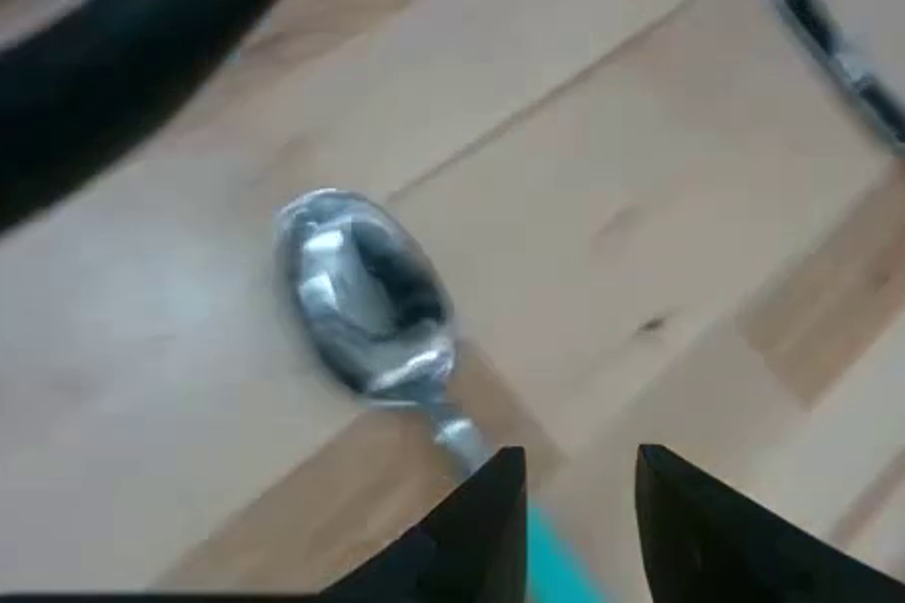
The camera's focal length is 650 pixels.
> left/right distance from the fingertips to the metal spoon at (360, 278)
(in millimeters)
left by 55
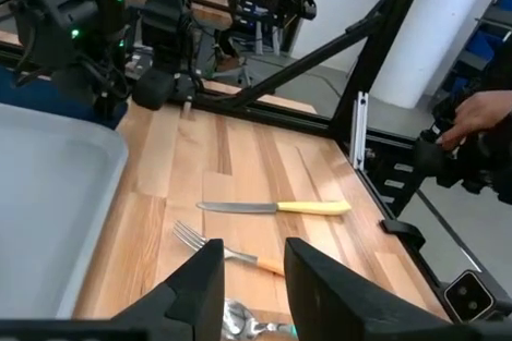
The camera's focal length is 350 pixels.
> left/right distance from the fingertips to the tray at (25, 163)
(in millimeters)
left by 246
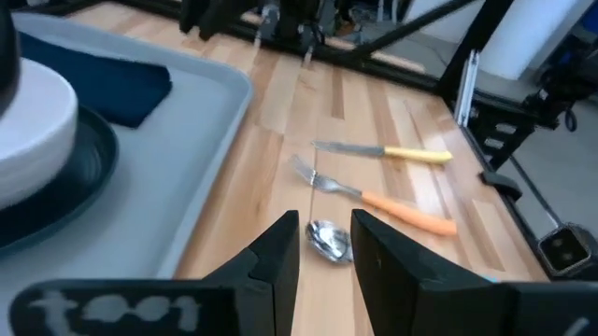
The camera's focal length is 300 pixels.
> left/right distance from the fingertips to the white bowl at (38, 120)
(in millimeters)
left by 207
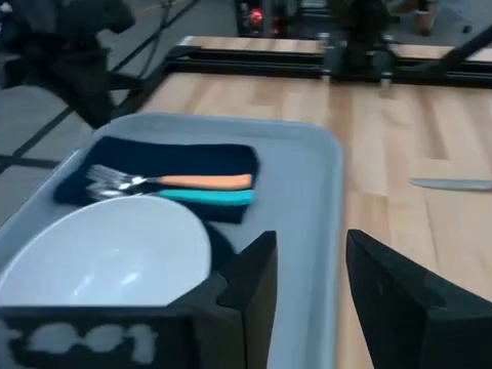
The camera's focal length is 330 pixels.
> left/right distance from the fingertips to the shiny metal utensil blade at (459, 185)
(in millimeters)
right by 208
